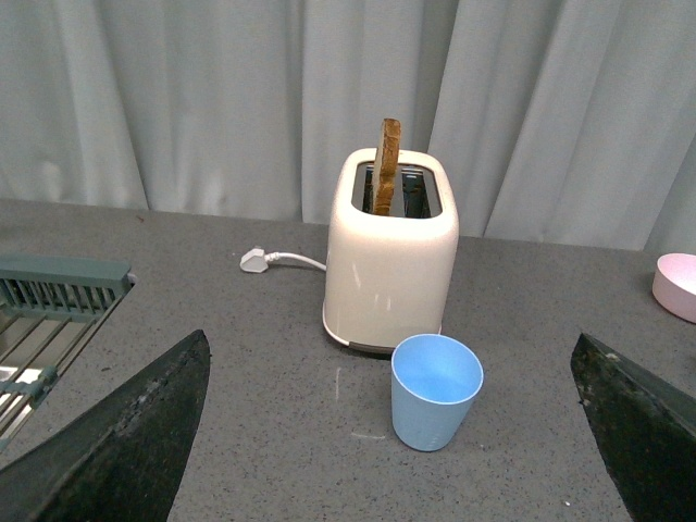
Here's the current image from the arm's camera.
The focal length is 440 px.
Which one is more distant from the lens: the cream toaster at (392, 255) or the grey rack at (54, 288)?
The grey rack

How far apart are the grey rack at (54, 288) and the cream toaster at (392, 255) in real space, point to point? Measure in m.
~0.486 metres

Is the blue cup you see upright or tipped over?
Upright.

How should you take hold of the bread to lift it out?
Gently pinch the exposed top and pull straight up.

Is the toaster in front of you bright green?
No, it's cream.

